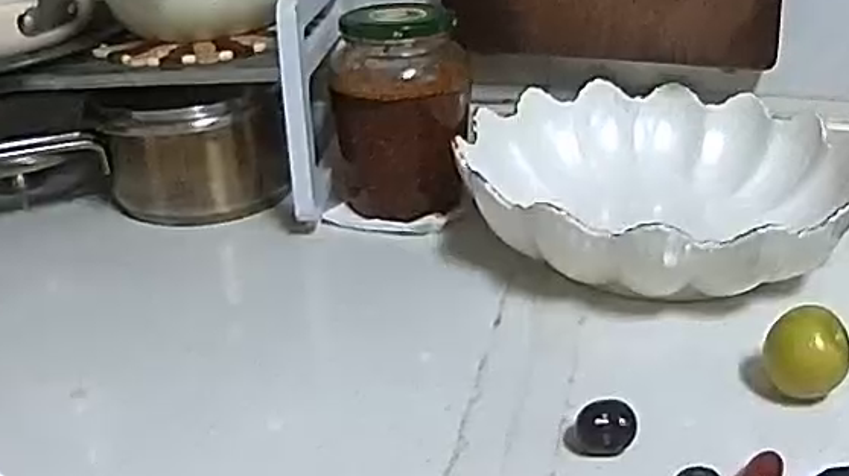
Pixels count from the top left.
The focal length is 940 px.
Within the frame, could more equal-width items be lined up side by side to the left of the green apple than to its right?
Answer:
Yes.
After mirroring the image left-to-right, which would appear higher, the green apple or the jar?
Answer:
The jar.
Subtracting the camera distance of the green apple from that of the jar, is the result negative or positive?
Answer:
Positive.
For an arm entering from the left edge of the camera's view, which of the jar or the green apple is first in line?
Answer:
The jar.
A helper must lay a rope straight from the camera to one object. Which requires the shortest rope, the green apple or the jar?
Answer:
The green apple.
